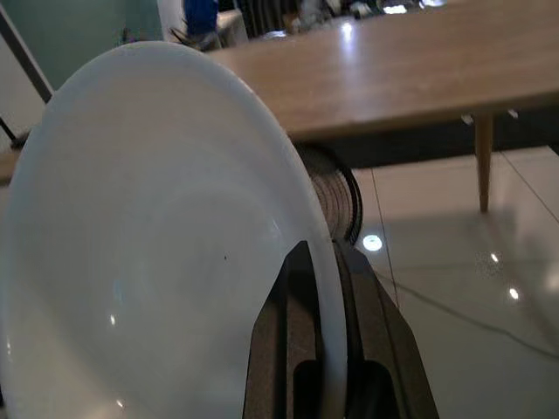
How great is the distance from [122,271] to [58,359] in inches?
1.61

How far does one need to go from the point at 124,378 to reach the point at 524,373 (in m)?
0.955

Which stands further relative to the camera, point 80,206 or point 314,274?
point 80,206

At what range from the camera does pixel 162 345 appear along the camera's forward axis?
0.137 metres

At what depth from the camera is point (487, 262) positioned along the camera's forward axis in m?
1.011

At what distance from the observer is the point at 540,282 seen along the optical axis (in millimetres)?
933

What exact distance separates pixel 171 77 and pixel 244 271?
6.5 cm

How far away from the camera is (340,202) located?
75.7 cm

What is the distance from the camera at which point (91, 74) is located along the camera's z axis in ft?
0.367

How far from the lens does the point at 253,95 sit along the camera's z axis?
0.079 m

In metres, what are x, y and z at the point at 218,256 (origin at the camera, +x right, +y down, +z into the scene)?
(-0.021, 0.019, 0.126)

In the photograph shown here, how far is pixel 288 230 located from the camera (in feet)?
0.345

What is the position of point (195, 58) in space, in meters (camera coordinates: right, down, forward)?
(-0.020, -0.035, 0.087)

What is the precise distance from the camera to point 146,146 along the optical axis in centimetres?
13.1

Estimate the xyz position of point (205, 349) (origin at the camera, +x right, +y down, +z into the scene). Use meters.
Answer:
(-0.026, 0.053, 0.129)

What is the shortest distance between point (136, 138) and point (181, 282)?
5.6cm

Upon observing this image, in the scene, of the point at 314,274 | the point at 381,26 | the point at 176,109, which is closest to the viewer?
the point at 314,274

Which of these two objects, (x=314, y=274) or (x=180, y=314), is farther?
(x=180, y=314)

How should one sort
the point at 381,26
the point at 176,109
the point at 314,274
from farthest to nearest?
the point at 381,26 > the point at 176,109 > the point at 314,274

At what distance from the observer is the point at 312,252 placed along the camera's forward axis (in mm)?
75

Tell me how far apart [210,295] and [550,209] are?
133.2 centimetres

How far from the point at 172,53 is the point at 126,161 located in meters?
0.059

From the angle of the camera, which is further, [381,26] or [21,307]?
[381,26]
